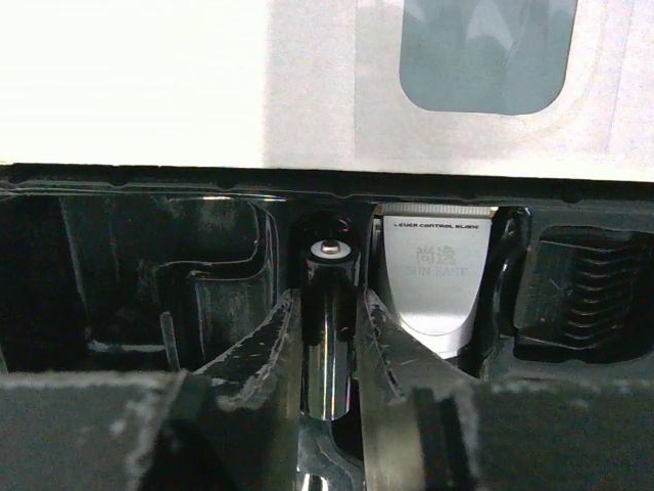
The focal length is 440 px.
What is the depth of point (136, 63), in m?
0.12
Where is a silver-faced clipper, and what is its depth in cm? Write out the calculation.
Pixel: (434, 276)
Opposite edges: (381, 278), (481, 283)
Apparent span = √((481 - 381)² + (283 - 278)²) = 100 px
True span ≈ 3.6 cm
Distance from the camera = focal length · true span / apparent span = 440 · 3.6 / 100 = 15.8 cm
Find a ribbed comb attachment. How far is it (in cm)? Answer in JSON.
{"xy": [601, 282], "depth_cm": 15.0}
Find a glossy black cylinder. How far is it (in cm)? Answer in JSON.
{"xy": [330, 292], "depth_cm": 13.5}
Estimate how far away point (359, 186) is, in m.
0.14
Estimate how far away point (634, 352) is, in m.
0.16
